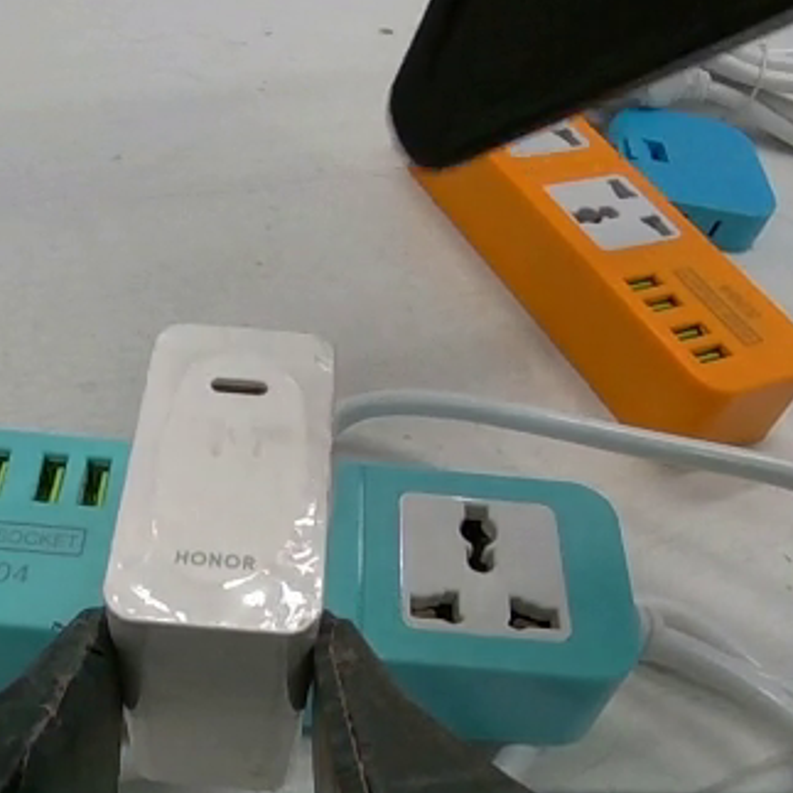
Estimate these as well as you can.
(1) If the gripper traveled in a straight line from the camera to each object, which trip would be longer, the teal power strip located at 484,583 or the white charger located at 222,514?
Solution: The teal power strip.
(2) For the orange power strip located at 681,347 to have a larger x coordinate than the white charger, which way must the x-axis increase across the image: left or right?
Solution: Right.
(3) If the white charger had to be moved to sit on the centre marker, should it go left or right?
Solution: Right.
(4) If you numbered the orange power strip located at 681,347 and the teal power strip located at 484,583 from right to left, which would get number 1: the teal power strip located at 484,583 or the orange power strip located at 681,347?
Solution: The orange power strip.
(5) Would a leftward sideways sweep of the gripper, in the camera's view, be the direction that could clip the teal power strip located at 484,583?
Solution: No.
